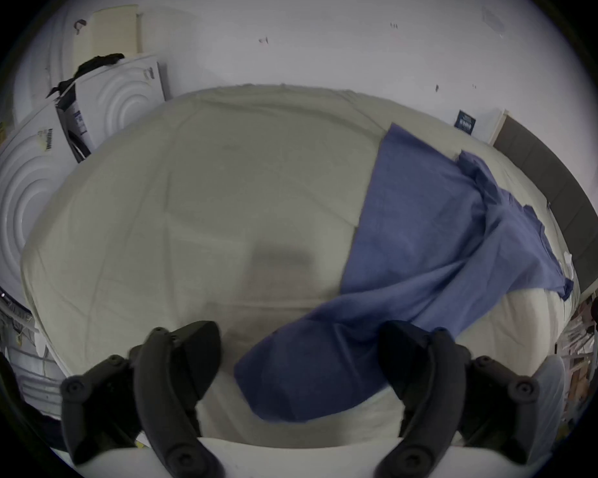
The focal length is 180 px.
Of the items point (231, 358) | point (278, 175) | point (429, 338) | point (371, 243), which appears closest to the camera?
point (429, 338)

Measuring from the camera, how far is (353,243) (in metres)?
0.13

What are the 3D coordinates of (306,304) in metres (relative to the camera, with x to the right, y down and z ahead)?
(0.005, 0.040, 0.106)

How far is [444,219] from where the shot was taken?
0.15 m

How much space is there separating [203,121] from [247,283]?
28.1 cm

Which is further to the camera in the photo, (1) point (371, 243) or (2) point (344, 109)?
(2) point (344, 109)

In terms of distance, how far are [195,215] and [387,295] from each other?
156 mm

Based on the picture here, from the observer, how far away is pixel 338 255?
0.12 m

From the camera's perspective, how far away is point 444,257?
0.13 meters

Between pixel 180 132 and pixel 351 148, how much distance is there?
25.5 centimetres

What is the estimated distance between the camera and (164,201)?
142 millimetres

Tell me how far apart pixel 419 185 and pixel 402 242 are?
0.09m

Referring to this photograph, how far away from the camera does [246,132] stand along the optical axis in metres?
0.21

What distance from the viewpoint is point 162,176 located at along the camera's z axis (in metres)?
0.16

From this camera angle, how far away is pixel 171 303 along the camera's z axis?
0.320ft

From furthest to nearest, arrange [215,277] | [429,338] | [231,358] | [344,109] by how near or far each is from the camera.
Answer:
[344,109] → [215,277] → [231,358] → [429,338]

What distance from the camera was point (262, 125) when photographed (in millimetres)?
223

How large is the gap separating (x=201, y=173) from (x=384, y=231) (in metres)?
0.18

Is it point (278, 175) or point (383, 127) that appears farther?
point (383, 127)

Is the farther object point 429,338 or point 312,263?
point 312,263

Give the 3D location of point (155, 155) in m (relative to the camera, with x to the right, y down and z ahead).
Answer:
(-0.196, -0.114, 0.184)

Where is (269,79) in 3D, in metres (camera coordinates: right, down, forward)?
(-0.083, -0.439, 0.378)

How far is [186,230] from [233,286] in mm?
62
